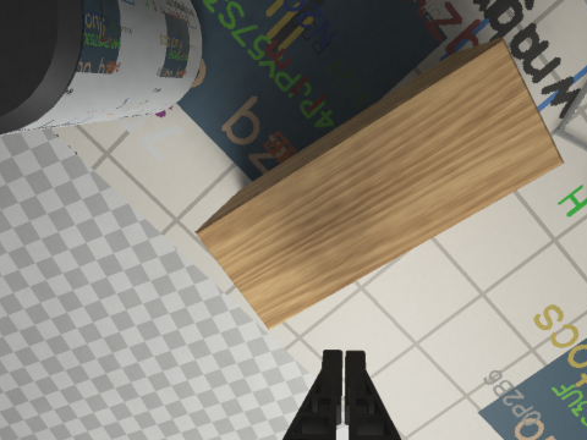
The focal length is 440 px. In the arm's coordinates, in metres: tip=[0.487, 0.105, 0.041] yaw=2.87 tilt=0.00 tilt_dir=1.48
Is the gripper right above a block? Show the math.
Block: at (383, 183)
Going straight down, the gripper lands at: (345, 250)
Gap right in the picture ≈ 0.013 m
Gap up in the picture ≈ 0.055 m
Picture right, in the arm's axes = (cos(yaw), sin(yaw)) = (cos(2.87), sin(2.87)) = (-0.963, 0.268)
Picture up, in the arm's axes = (-sin(yaw), cos(yaw)) = (-0.268, -0.963)
Move = gap right × picture right + gap up × picture up = 0.013 × (-0.963, 0.268) + 0.055 × (-0.268, -0.963) = (-0.027, -0.049) m
Goal = tip + move = (0.487, 0.105) + (-0.027, -0.049) = (0.460, 0.056) m
Distance to move = √((-0.027)² + (-0.049)²) = 0.056 m
Lined up (within 0.02 m)? 0.056 ≥ 0.02, so no
